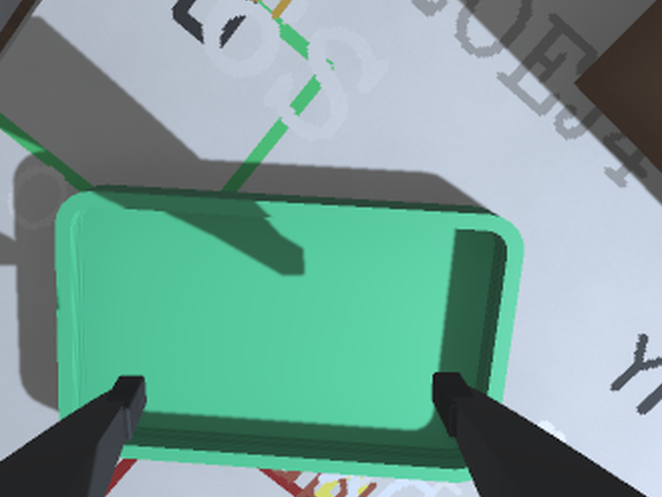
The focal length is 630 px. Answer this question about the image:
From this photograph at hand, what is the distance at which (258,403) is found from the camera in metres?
0.182

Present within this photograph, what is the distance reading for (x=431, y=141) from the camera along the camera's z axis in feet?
0.561

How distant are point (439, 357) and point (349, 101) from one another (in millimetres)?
76

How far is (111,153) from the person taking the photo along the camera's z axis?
166 millimetres

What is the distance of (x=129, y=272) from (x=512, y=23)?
12.1 cm

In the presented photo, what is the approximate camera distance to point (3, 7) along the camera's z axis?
798 millimetres

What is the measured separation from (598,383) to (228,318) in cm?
10.8

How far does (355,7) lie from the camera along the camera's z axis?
0.162 m

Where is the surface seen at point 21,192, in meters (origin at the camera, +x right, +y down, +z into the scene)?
(-0.087, -0.016, 0.167)

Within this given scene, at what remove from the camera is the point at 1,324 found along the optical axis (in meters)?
0.176

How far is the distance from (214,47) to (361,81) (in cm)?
4.0

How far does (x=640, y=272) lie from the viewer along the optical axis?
0.600ft

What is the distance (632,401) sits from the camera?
0.629 ft

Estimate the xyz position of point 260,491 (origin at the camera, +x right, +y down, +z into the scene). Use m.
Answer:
(-0.022, 0.075, 0.193)

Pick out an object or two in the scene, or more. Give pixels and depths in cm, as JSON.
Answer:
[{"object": "tray", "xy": [284, 322], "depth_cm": 17.7}]
